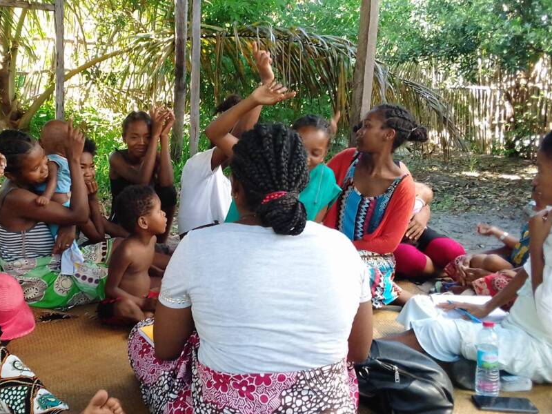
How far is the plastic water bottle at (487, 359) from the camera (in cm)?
267.8
